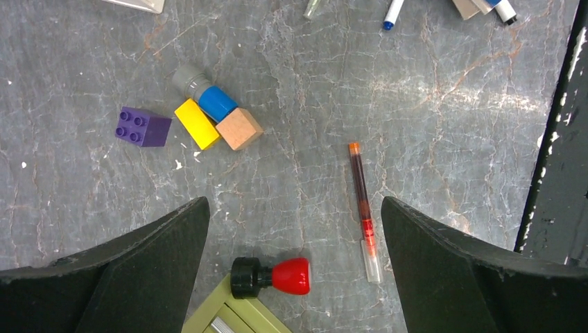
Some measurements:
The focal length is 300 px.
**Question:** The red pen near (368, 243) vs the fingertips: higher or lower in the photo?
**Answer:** Lower

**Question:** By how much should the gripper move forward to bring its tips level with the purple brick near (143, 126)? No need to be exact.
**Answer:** Roughly 136 millimeters

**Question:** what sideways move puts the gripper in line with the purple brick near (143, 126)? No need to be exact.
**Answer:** Left: 148 millimeters

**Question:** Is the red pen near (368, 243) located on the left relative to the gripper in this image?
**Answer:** No

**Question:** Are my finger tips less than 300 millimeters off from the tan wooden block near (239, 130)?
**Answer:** Yes

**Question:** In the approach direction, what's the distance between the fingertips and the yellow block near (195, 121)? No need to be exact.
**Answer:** Roughly 152 millimeters

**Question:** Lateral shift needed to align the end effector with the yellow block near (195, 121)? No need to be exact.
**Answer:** Left: 103 millimeters

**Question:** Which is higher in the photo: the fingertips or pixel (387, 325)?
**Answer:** The fingertips

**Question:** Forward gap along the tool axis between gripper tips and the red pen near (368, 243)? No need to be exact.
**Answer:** Roughly 49 millimeters

